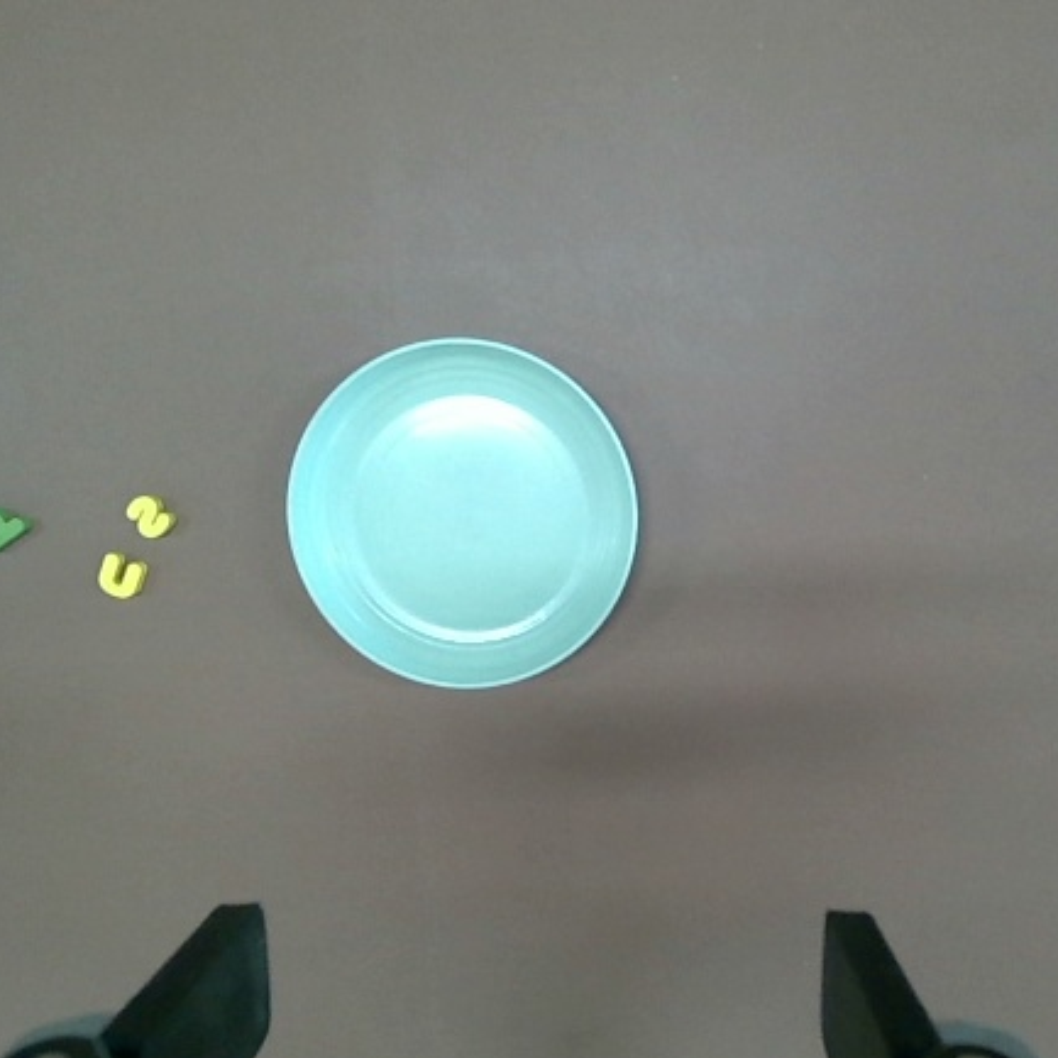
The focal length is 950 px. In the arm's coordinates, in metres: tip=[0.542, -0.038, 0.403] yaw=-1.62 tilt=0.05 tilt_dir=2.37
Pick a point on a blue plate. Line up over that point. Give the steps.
Blue plate: at (460, 507)
Going straight down, the gripper lands at: (613, 592)
Error right in the picture: about -0.089 m
Error up in the picture: about 0.050 m
Picture right, in the arm's axes = (cos(yaw), sin(yaw)) = (cos(-1.62), sin(-1.62)) = (-0.049, -0.999)
Picture up, in the arm's axes = (-sin(yaw), cos(yaw)) = (0.999, -0.049)
Move = error right * picture right + error up * picture up = -0.089 * (-0.049, -0.999) + 0.050 * (0.999, -0.049) = (0.054, 0.086) m
Goal = tip + move = (0.542, -0.038) + (0.054, 0.086) = (0.596, 0.048) m
Length of the move = sqrt(0.054^2 + 0.086^2) = 0.102 m
Lined up to begin with (within 0.02 m)? 0.102 >= 0.02, so no
